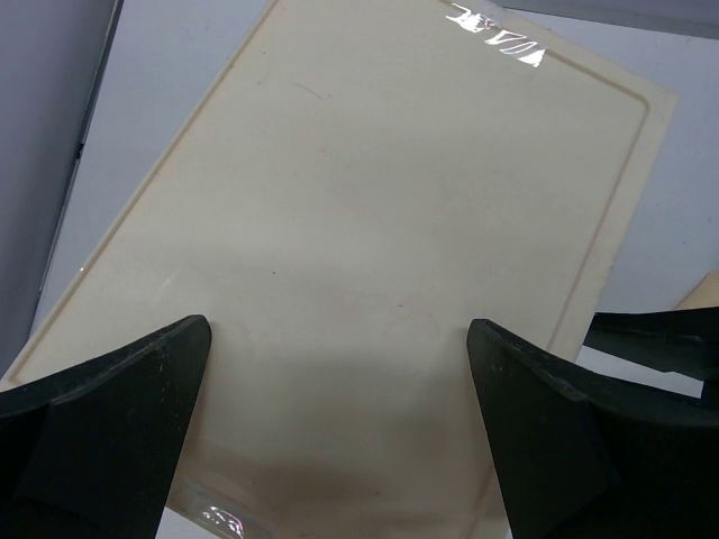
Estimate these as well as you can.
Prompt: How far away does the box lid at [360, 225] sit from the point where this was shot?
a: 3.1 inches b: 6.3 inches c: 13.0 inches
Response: b: 6.3 inches

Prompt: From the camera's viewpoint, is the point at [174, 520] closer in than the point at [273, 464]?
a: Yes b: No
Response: b: No

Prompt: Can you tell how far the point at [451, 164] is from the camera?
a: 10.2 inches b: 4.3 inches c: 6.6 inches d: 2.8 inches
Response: c: 6.6 inches

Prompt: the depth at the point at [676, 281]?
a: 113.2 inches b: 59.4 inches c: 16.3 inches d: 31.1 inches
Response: c: 16.3 inches

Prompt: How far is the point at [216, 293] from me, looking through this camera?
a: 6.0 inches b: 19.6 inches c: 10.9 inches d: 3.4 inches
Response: a: 6.0 inches

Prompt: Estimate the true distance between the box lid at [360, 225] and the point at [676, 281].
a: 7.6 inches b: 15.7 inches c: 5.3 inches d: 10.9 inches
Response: b: 15.7 inches

